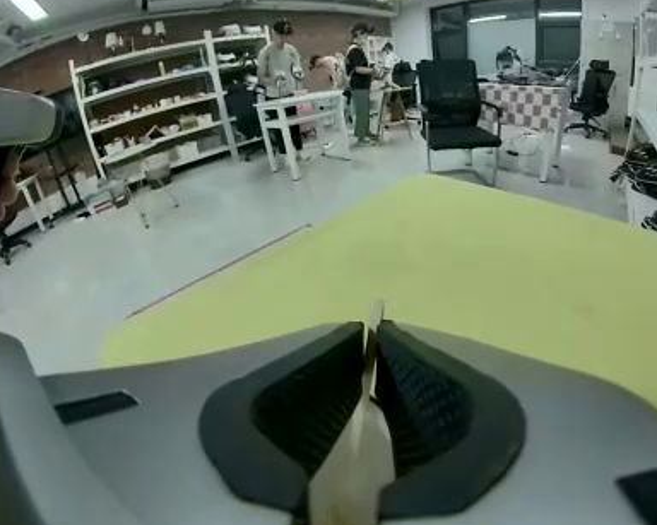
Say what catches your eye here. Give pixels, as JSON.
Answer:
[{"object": "pale cup", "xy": [336, 508]}, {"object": "thin spoon handle", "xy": [370, 358]}]

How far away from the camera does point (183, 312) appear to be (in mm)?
311

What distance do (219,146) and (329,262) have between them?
13.986 feet

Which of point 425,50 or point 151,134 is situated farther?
point 425,50

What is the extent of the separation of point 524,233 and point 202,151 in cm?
436.7

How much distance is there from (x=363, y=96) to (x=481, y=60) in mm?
3288

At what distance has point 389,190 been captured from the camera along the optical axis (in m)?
0.459

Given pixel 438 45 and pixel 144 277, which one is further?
pixel 438 45

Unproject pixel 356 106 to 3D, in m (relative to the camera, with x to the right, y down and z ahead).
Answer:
(0.306, -1.893, 2.772)

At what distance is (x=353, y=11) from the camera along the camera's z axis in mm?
3577

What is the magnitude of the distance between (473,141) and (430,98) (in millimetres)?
501

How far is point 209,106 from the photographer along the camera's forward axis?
11.367 feet

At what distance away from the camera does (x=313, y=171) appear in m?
2.582

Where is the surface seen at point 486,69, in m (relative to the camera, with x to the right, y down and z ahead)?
(3.060, -3.679, 3.508)

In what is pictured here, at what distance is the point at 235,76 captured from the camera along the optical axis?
11.152 ft

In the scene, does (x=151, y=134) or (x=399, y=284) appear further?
(x=151, y=134)

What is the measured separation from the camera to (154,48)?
2.432 metres

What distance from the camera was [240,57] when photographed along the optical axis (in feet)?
10.263
